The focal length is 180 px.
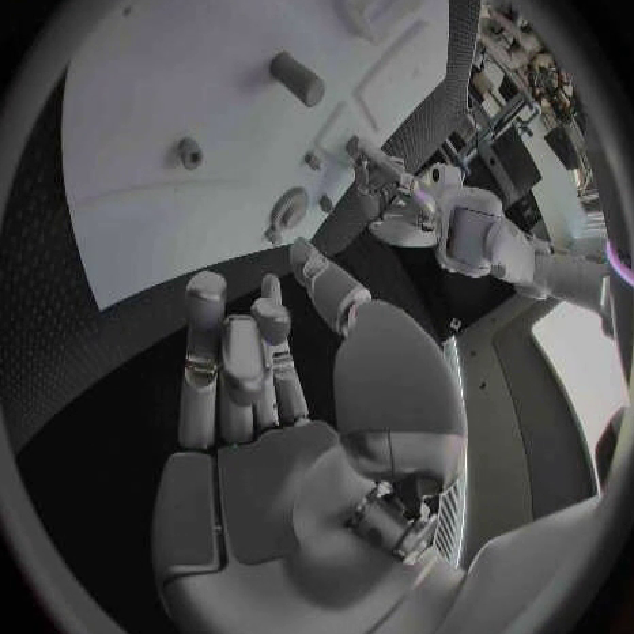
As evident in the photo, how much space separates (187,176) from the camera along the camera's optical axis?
0.092 meters

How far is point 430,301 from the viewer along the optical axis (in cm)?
250.3

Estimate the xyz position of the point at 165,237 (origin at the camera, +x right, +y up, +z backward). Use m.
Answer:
(-0.135, 0.058, -0.123)

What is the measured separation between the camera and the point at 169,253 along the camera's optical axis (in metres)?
0.140

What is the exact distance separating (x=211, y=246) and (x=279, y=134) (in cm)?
12.4

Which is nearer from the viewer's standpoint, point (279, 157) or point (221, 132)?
point (221, 132)

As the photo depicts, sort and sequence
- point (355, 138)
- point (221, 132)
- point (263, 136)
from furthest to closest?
point (355, 138) > point (263, 136) > point (221, 132)

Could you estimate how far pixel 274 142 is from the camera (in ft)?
0.434

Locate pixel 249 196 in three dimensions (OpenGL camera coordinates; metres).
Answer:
(-0.071, 0.104, -0.172)

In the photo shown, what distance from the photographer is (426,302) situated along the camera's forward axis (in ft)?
8.217

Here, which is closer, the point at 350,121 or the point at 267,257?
the point at 350,121

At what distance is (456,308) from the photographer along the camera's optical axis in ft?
7.705

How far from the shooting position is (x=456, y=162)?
806 mm

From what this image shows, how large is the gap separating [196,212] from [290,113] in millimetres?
108

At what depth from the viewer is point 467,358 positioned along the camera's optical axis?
2120 millimetres

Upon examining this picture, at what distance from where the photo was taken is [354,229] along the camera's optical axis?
0.604m

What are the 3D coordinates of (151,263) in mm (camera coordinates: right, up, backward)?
(-157, 42, -128)

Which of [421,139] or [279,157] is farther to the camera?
[421,139]

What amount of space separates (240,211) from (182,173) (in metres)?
0.093

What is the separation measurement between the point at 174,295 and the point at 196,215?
0.362 ft

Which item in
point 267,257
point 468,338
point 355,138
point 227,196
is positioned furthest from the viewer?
point 468,338

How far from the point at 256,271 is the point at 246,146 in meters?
0.234

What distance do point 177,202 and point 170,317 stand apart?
0.168 meters
